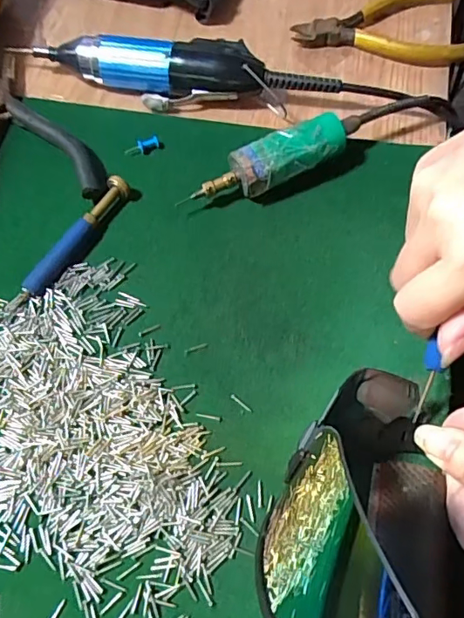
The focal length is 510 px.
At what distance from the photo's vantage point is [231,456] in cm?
24.0

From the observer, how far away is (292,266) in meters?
0.29

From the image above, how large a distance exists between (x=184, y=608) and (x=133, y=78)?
0.32m

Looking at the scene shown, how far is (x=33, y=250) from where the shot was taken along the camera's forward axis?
11.84 inches

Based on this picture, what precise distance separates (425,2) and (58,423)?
15.38 inches

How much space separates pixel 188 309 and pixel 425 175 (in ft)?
0.44

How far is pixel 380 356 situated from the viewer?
26.3 cm

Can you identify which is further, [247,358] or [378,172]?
[378,172]

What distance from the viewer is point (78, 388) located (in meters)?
0.26

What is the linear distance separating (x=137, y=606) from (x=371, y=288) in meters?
0.19

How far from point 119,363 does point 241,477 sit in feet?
0.28

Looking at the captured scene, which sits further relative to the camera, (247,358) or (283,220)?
(283,220)

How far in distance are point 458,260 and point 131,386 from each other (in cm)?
15.9

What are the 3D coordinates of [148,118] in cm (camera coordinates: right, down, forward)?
(-5.6, -12.7, 34.6)

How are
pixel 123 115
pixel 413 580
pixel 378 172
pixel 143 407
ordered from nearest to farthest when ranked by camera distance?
pixel 413 580 < pixel 143 407 < pixel 378 172 < pixel 123 115

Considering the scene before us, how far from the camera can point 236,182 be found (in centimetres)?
30.4

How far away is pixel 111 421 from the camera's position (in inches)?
9.77

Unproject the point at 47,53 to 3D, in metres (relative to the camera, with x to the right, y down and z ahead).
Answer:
(-0.129, -0.178, 0.360)

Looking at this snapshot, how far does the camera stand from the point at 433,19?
386 millimetres

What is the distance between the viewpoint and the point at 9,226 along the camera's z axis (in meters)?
0.31

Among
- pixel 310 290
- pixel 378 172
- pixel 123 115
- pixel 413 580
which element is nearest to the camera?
pixel 413 580

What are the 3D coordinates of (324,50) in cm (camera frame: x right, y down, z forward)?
(6.5, -18.3, 37.5)

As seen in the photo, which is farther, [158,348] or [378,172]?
[378,172]
